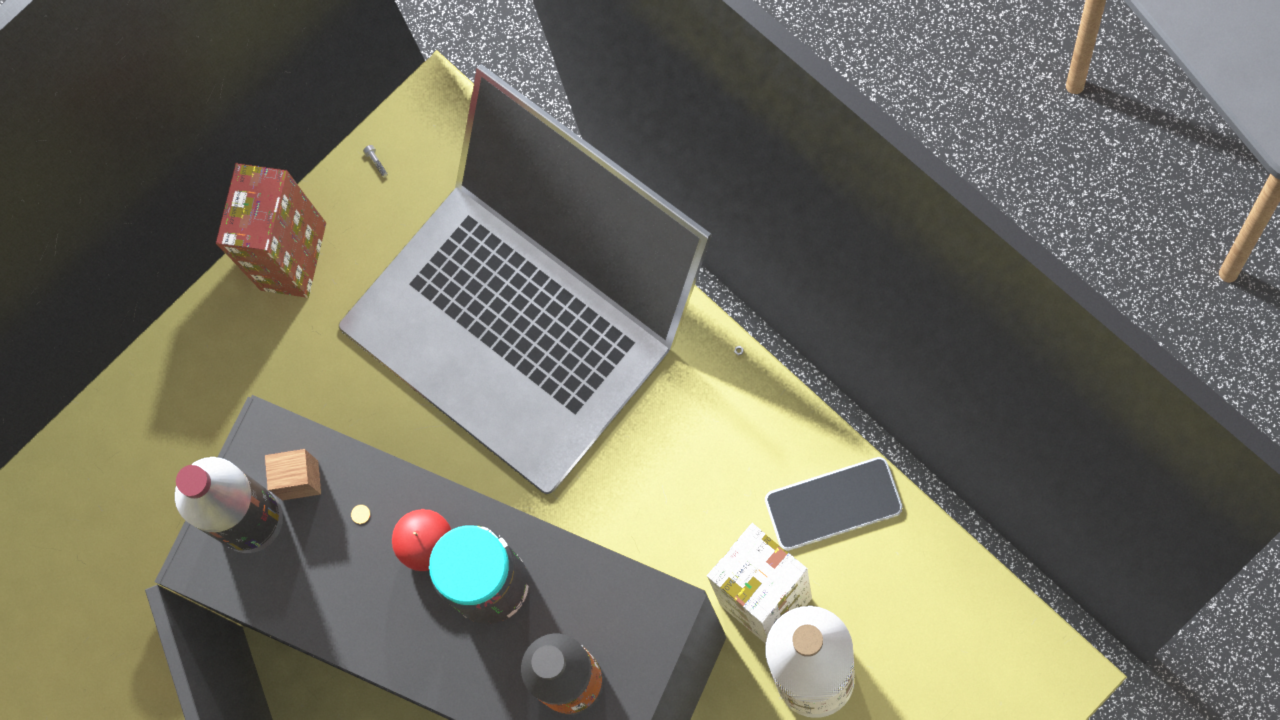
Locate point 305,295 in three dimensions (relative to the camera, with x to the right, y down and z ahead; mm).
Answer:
(-404, -78, 2447)

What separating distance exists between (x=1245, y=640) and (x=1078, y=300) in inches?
47.54

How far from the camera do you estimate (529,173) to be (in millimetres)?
2352

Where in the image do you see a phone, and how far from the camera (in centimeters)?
(833, 503), 231.1 centimeters

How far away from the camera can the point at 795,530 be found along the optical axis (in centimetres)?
230.7

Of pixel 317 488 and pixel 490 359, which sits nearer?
pixel 317 488

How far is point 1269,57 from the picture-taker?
2668mm

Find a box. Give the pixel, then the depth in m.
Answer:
(759, 582), 2.109 m

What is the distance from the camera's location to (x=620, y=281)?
2.36m

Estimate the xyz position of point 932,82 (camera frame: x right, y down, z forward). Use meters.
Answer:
(0.462, -0.438, 3.201)

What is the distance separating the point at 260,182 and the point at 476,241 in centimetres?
27.5

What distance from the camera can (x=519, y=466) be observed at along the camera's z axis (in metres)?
2.36

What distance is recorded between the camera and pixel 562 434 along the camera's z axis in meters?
2.36

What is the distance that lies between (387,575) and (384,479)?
0.326 feet

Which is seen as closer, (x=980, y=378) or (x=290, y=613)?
(x=290, y=613)

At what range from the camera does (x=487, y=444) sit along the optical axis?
7.775 ft

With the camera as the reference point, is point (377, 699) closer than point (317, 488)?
No

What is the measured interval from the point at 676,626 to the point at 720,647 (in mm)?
286

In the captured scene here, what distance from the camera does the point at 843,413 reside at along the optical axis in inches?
120.91
